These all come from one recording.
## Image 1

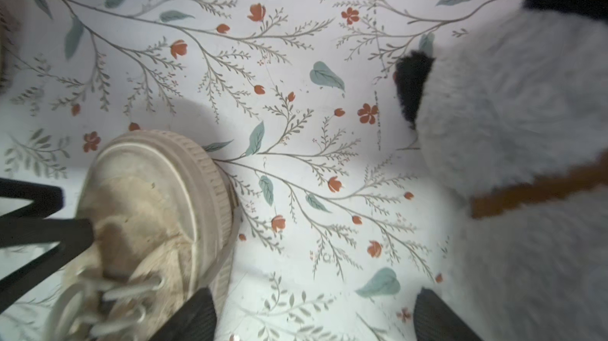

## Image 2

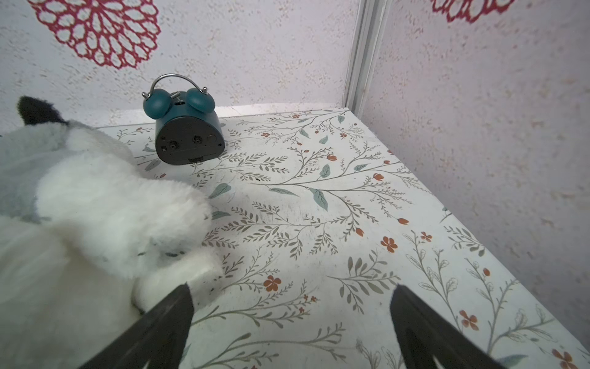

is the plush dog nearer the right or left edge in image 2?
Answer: left
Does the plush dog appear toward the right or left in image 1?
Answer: right
